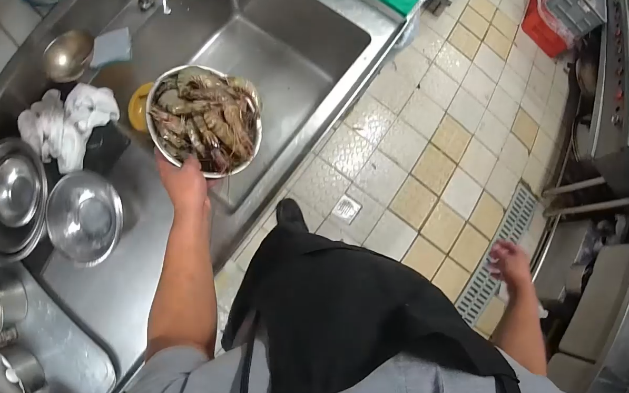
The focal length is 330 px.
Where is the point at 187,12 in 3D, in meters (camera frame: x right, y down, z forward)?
(-0.343, -0.488, 0.725)

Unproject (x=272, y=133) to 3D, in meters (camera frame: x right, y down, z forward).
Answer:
(-0.120, -0.180, 0.911)

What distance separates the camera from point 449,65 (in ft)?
5.22

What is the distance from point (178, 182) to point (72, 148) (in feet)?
0.96

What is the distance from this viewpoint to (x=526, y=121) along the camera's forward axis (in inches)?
64.82

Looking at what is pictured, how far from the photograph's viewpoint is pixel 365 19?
65.8 cm

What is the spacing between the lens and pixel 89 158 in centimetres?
54.6

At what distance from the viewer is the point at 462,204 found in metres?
1.53

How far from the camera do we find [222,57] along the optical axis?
94.3 cm

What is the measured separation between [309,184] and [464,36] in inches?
51.85

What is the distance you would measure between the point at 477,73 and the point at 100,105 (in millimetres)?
1835

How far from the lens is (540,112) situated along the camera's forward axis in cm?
168.2

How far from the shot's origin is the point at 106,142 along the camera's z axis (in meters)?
0.56

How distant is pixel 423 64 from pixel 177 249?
158.8 centimetres

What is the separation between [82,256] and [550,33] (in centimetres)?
255.1

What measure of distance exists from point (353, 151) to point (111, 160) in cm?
111.0

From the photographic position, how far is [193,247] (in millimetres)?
449

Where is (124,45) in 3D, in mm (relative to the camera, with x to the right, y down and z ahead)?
(-420, -321, 567)
